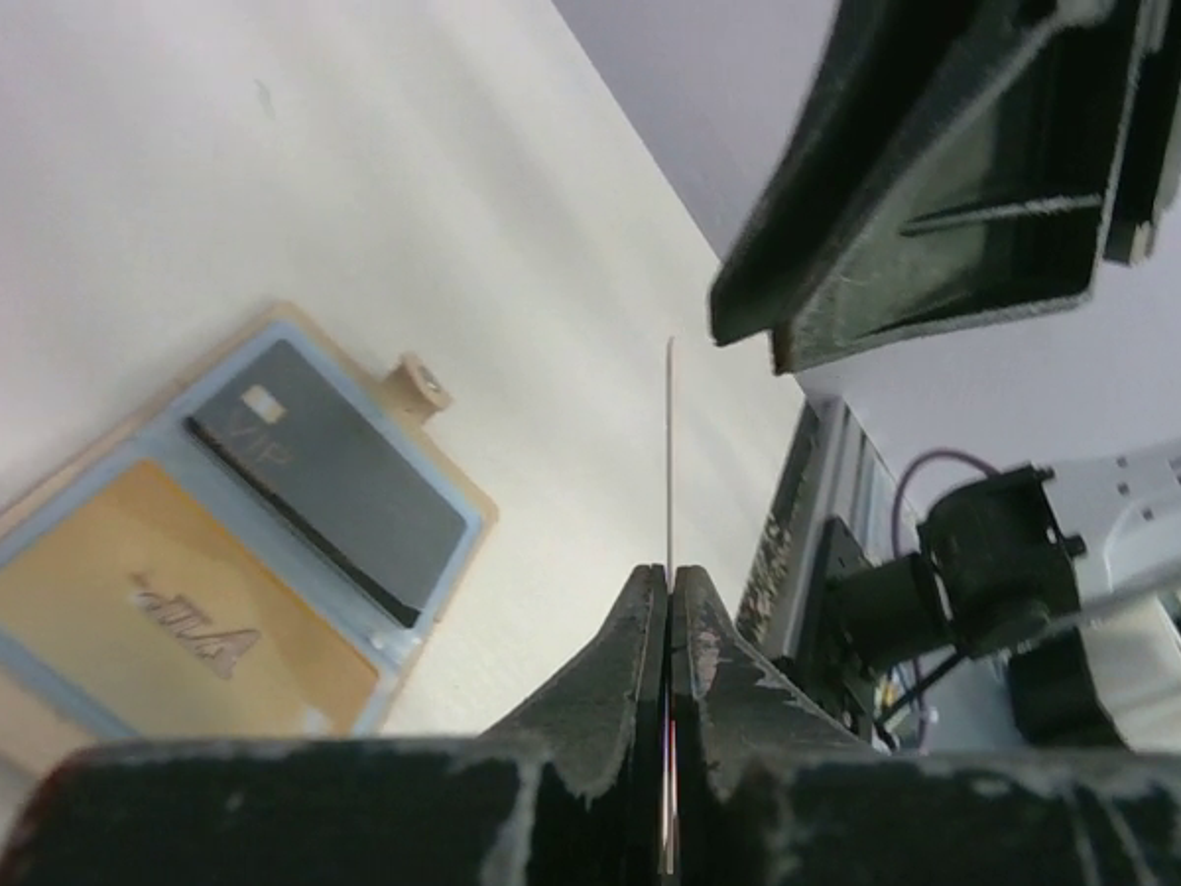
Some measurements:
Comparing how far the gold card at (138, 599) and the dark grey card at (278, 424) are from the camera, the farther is the dark grey card.
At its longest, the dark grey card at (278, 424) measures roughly 84 mm.
